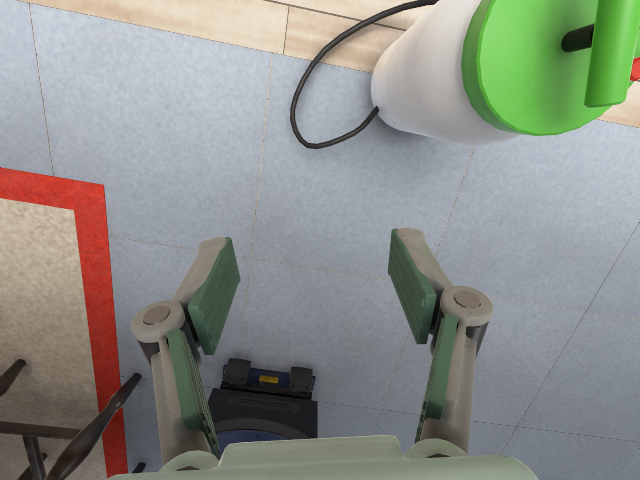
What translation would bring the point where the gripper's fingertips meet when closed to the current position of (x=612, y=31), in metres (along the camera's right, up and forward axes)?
(0.203, 0.154, 0.077)

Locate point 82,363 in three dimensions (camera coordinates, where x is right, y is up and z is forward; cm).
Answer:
(-75.7, -39.4, 99.3)

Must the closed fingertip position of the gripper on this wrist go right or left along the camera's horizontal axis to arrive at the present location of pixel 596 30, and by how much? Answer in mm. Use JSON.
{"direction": "right", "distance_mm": 199}

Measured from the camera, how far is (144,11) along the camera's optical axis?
0.65 meters

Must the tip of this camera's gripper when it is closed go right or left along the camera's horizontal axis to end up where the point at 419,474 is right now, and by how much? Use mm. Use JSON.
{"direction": "right", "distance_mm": 18}

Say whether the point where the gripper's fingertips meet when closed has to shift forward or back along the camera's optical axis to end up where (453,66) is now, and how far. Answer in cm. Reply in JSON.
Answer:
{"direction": "forward", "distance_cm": 17.9}

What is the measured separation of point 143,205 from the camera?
2.625ft

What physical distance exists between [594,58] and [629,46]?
18mm

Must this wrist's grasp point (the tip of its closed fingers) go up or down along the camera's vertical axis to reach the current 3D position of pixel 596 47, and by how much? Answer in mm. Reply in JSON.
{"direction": "up", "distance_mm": 150}

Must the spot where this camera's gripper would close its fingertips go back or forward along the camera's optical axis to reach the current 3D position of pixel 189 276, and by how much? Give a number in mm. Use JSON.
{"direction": "back", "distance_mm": 22}

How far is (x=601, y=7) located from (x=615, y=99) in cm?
6.3

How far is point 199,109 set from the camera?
2.345 feet

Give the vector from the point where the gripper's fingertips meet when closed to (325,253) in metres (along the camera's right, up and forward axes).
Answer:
(0.018, -0.025, 0.718)

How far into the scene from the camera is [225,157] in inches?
29.75

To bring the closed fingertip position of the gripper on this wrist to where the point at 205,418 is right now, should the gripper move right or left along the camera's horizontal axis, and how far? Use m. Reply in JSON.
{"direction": "left", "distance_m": 0.024}

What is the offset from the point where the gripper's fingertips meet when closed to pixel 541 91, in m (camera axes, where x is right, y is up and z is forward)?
(0.198, 0.143, 0.139)

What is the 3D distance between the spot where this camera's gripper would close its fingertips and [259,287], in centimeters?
78.6

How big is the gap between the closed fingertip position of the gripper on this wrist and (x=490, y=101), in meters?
0.25

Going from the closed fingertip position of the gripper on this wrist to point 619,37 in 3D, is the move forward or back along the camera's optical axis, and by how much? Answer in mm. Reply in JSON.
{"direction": "forward", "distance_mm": 76}
